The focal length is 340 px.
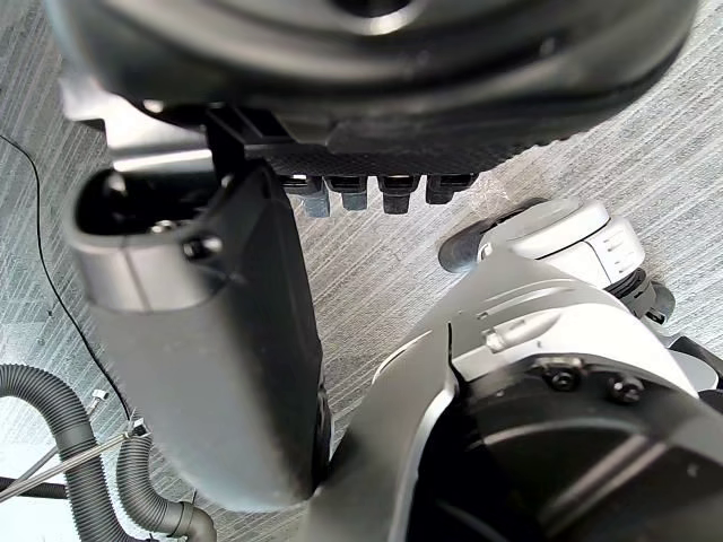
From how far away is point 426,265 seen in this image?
625mm

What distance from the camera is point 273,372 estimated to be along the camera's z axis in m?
0.06

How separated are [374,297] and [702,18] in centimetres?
64.5

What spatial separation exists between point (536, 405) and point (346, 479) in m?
0.04

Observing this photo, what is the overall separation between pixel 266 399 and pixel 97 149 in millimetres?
1014

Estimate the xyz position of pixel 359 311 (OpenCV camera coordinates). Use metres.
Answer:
(-0.019, 0.074, 0.693)

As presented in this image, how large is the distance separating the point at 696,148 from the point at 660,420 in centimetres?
63.5

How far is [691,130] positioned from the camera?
488 millimetres

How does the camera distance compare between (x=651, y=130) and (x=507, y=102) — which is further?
(x=651, y=130)

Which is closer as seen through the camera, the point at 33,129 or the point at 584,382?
the point at 584,382

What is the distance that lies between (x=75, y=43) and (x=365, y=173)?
0.06m

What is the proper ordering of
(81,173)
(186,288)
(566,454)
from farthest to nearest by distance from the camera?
(81,173), (566,454), (186,288)

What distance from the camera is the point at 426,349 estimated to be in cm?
9.7

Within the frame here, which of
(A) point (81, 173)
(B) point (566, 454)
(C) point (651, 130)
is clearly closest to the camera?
(B) point (566, 454)

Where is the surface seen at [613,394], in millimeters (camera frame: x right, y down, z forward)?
(53, 26, 74)

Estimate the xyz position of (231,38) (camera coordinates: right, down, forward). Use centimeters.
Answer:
(-1.7, -2.8, 4.1)

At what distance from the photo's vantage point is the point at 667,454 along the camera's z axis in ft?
0.20

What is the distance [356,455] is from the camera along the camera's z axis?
77mm

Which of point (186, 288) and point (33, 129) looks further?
point (33, 129)

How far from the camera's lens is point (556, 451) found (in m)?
0.07

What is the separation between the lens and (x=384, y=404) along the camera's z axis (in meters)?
0.08

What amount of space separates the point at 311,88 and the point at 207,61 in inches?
0.51

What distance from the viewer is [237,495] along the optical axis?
6.6 centimetres
